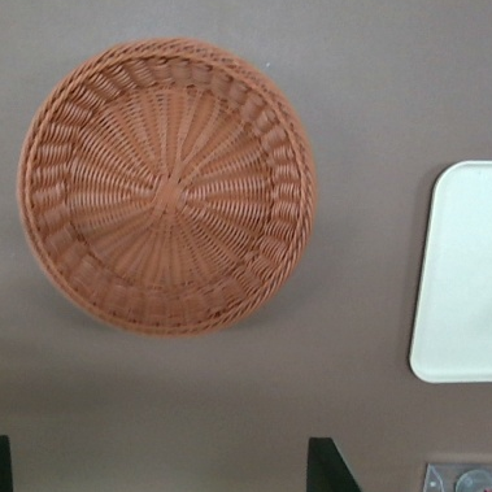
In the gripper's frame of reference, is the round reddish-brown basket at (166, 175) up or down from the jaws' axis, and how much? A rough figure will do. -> 0.10m up.
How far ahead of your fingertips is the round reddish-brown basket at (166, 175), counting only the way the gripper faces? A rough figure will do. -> About 0.39m.
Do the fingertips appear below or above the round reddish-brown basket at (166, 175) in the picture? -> Below.
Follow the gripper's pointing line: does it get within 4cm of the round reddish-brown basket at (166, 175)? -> No
